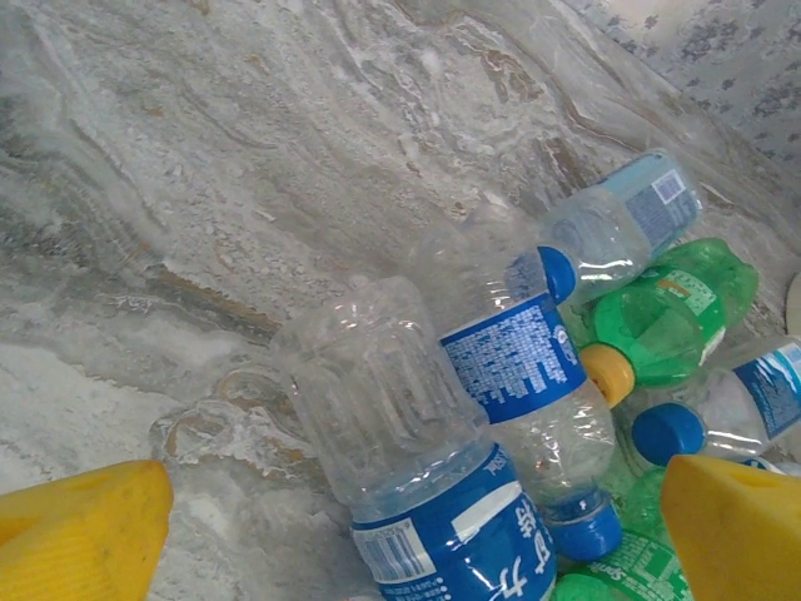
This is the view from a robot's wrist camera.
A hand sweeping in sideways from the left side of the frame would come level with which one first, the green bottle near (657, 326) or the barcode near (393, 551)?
the barcode

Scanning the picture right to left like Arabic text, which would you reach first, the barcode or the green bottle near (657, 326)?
the green bottle

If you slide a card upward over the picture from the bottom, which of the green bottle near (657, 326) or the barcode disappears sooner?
the barcode

